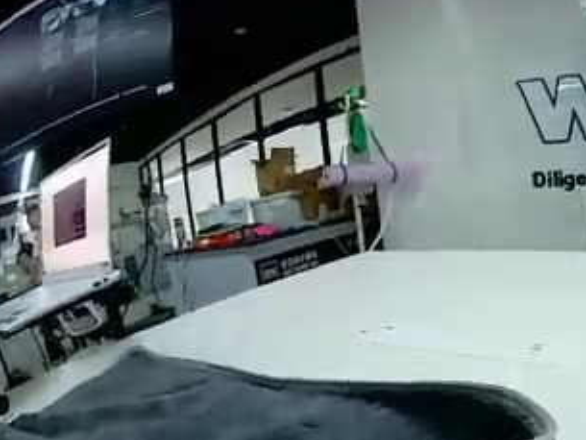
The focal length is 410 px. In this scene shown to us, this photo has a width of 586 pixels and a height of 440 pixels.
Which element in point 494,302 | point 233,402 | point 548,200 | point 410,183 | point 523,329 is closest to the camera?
point 233,402

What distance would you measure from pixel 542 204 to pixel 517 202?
0.164 m

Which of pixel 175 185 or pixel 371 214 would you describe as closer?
pixel 371 214

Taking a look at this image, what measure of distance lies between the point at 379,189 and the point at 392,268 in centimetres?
190.8

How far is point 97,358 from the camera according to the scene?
0.647 m

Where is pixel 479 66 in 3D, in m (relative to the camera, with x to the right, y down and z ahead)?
(1.123, -1.061, 2.332)

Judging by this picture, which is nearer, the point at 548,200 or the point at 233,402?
the point at 233,402

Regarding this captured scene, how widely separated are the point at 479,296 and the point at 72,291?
2.251 ft

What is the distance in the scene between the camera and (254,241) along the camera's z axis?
2.398 metres

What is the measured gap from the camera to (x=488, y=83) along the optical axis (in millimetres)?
2302

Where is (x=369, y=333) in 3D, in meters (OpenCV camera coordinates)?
(0.099, 0.149, 0.510)

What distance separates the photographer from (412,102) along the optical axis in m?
2.549

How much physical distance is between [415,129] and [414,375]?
95.12 inches

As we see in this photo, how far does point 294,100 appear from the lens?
4331 millimetres

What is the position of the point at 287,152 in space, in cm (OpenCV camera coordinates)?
(-5.9, -50.6, 305.9)

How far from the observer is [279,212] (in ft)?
9.296

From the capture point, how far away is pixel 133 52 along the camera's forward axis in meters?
0.666

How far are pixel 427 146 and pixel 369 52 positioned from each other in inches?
32.77

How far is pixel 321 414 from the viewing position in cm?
29.8

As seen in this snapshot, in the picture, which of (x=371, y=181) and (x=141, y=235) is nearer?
(x=371, y=181)

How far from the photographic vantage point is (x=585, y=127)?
191.3 cm

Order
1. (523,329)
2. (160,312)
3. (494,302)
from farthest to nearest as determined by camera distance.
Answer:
(160,312)
(494,302)
(523,329)

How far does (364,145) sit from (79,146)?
192.9 cm
